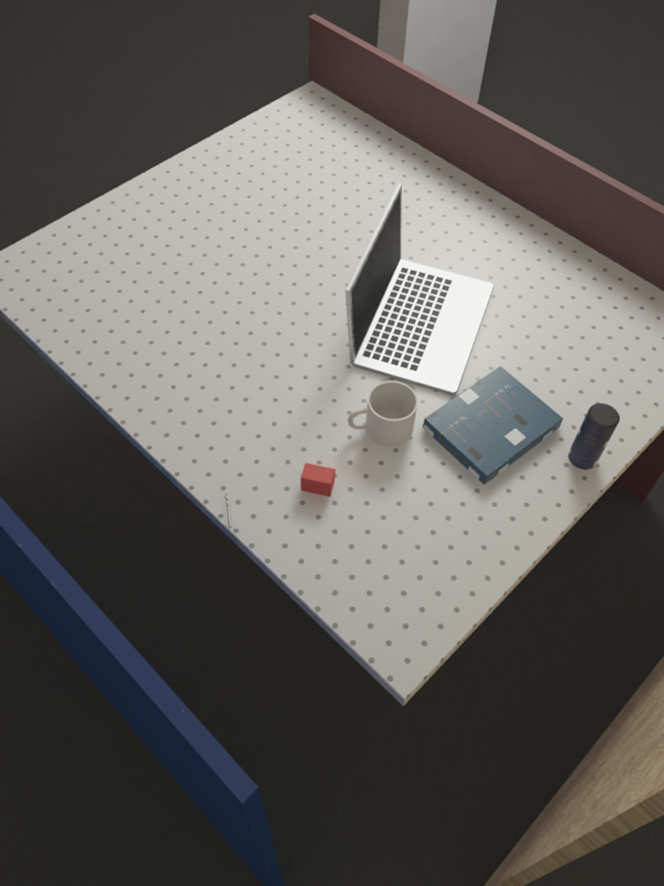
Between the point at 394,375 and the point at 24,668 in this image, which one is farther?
the point at 24,668

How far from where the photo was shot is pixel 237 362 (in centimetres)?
155.5

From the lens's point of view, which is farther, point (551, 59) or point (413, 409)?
point (551, 59)

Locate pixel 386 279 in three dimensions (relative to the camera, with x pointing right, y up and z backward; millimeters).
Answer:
(111, 332, -1627)

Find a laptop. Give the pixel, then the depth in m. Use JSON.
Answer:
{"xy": [411, 312], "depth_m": 1.622}

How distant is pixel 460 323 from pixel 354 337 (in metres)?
0.243

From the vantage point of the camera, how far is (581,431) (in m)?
1.371

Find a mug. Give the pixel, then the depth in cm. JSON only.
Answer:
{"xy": [392, 407], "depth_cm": 149.3}

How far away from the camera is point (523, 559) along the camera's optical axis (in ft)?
4.364

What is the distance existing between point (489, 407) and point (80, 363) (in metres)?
0.780

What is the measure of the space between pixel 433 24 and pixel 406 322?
1546mm

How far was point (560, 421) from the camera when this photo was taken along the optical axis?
146.2 cm

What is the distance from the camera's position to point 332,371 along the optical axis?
1.548 meters

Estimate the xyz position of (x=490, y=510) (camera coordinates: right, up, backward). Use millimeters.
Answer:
(273, -115, -1382)

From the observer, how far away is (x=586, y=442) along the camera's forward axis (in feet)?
4.492

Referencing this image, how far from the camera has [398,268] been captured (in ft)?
5.555

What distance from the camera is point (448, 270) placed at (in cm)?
171.0

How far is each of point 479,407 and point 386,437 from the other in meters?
0.185

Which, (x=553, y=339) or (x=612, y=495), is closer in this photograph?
(x=553, y=339)
